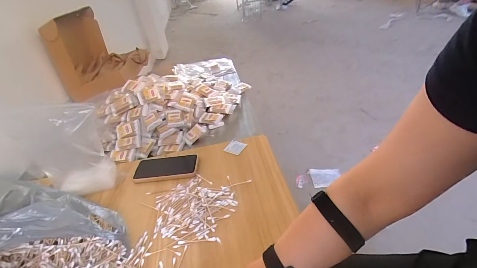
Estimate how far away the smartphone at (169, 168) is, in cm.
62.2
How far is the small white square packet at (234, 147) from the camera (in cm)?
67.3
